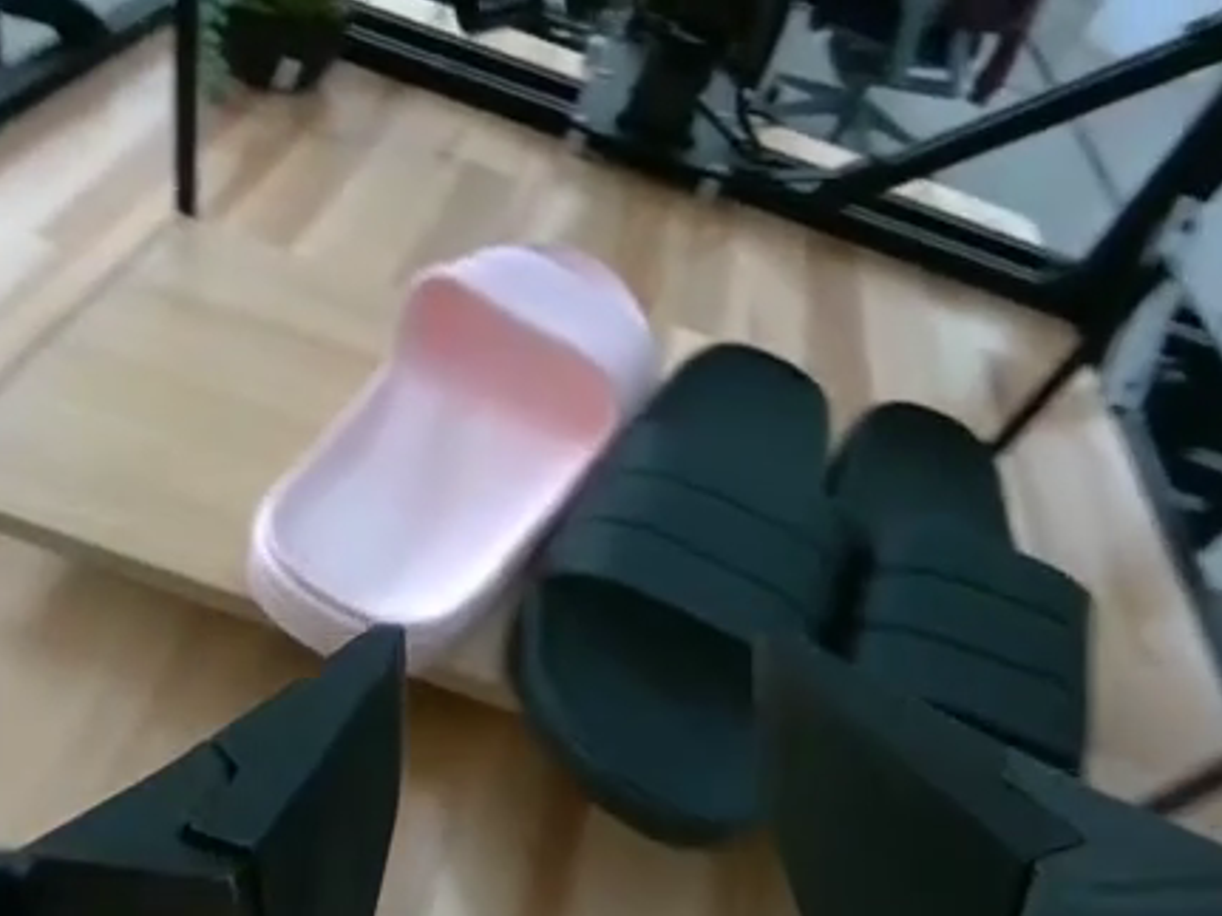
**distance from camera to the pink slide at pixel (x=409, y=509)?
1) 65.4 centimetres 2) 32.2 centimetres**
2

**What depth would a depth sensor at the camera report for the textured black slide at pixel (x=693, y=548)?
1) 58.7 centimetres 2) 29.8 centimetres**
2

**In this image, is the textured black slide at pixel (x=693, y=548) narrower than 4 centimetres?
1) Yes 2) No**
2

